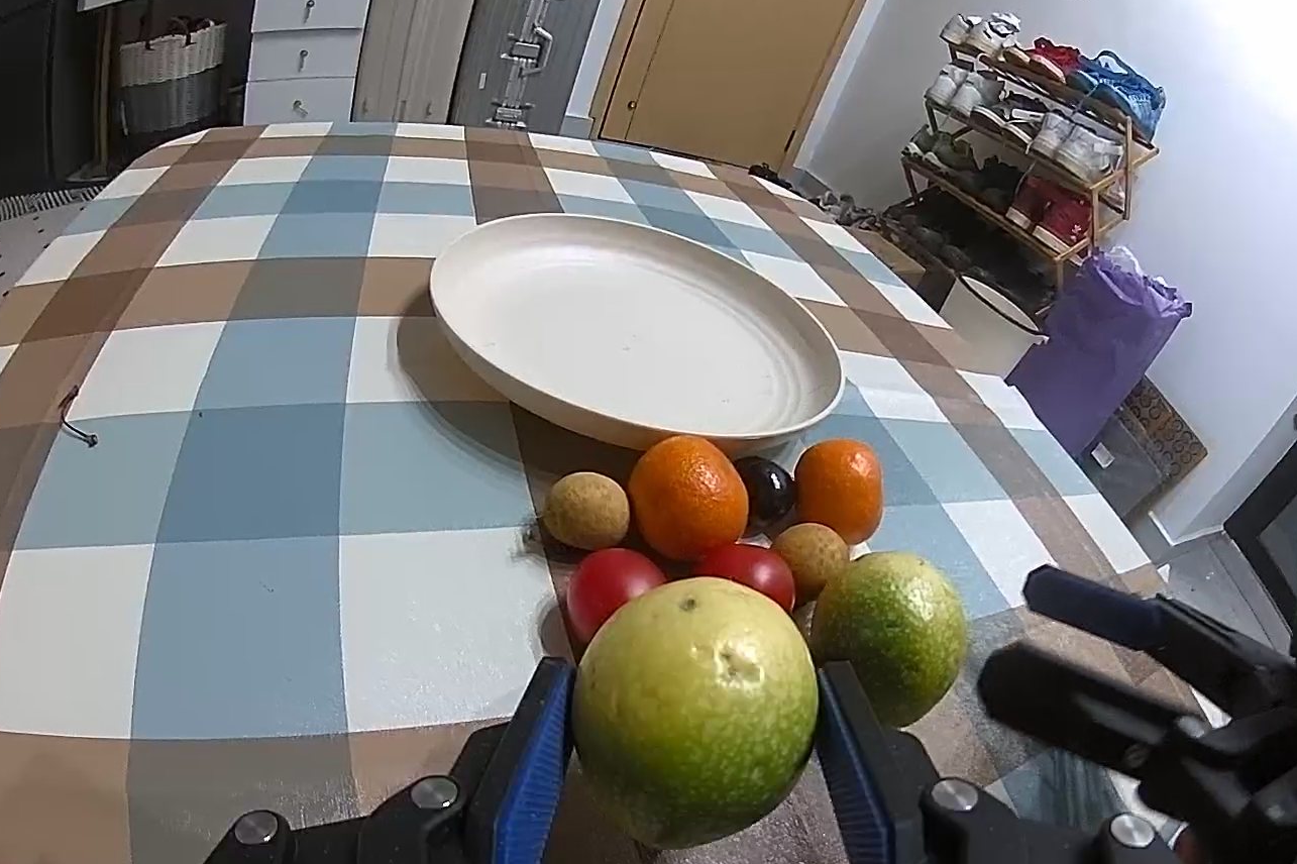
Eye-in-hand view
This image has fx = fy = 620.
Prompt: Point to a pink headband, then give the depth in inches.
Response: Can't see any pink headband

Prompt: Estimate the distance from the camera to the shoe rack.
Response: 51.9 in

